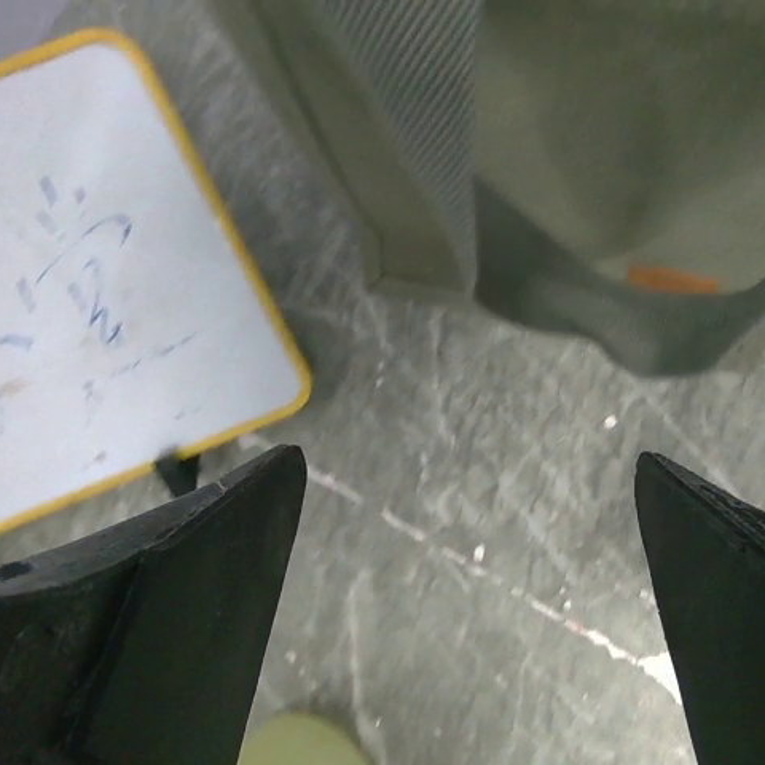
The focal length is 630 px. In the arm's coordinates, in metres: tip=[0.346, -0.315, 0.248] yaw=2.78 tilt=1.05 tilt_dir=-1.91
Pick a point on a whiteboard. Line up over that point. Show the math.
Whiteboard: at (129, 341)
Where the gripper would land: (497, 486)
Error right in the picture: about -0.198 m
Error up in the picture: about 0.075 m
Picture right, in the arm's axes = (cos(yaw), sin(yaw)) = (cos(2.78), sin(2.78)) = (-0.935, 0.354)
Picture up, in the arm's axes = (-sin(yaw), cos(yaw)) = (-0.354, -0.935)
Move = error right * picture right + error up * picture up = -0.198 * (-0.935, 0.354) + 0.075 * (-0.354, -0.935) = (0.159, -0.140) m
New position = tip + move = (0.346, -0.315) + (0.159, -0.140) = (0.505, -0.455) m
Distance to move = sqrt(0.159^2 + (-0.140)^2) = 0.212 m
Lined up already (within 0.02 m)? 0.212 >= 0.02, so no
